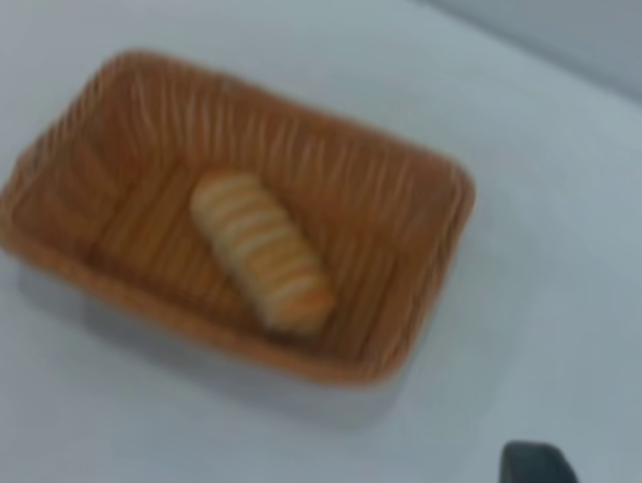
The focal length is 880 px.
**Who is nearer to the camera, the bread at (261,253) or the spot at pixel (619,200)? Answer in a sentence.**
Of the bread at (261,253) and the spot at pixel (619,200), the camera is closer to the bread at (261,253).

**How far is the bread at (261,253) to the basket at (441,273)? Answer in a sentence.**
The 3D distance between the bread at (261,253) and the basket at (441,273) comes to 12.7 cm.

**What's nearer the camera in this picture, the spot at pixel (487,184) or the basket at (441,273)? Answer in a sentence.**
Between the spot at pixel (487,184) and the basket at (441,273), the one more in the foreground is the basket at (441,273).

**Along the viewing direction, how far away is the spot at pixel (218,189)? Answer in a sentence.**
From the viewpoint of this photo, the spot at pixel (218,189) is 64.6 cm away.

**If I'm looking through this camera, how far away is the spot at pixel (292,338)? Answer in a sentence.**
The spot at pixel (292,338) lies at roughly 63.6 cm from the camera.

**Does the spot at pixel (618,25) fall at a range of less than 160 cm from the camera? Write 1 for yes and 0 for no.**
1

